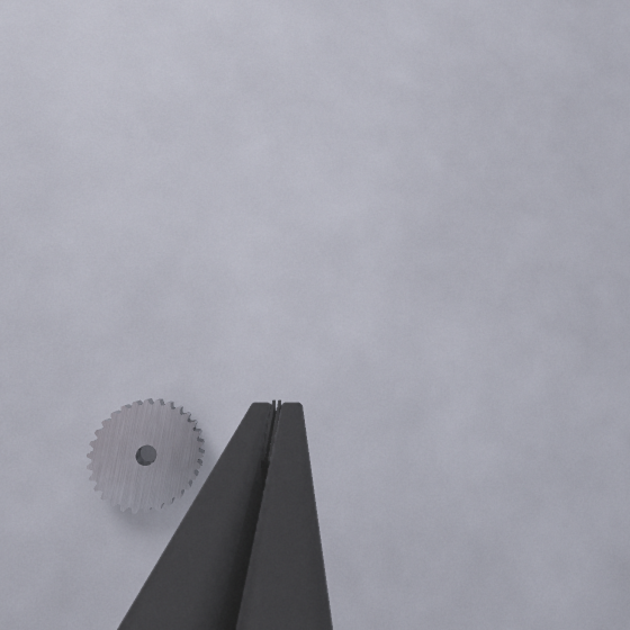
<question>What depth does the camera see the gear at pixel (127, 462) at?</question>
<answer>Maybe 16.9 centimeters.</answer>
<question>What depth does the camera see the spot at pixel (225, 123) at?</question>
<answer>Maybe 21.0 centimeters.</answer>
<question>What depth does the camera see the spot at pixel (514, 449) at?</question>
<answer>Maybe 21.3 centimeters.</answer>
